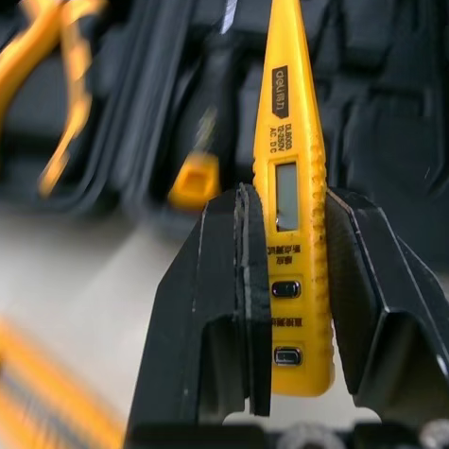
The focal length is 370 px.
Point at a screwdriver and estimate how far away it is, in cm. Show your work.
Location: (203, 139)
Endpoints: (185, 100), (236, 104)
Apparent size = sqrt((236 - 185)^2 + (104 - 100)^2) = 51 px
Actual size: about 2.2 cm
Depth = focal length * actual size / apparent size = 370 * 2.2 / 51 = 16.0 cm
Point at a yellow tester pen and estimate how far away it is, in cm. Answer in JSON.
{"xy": [289, 183], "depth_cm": 8.8}
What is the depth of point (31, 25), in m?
0.168
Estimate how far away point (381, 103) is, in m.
0.174
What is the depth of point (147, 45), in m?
0.167
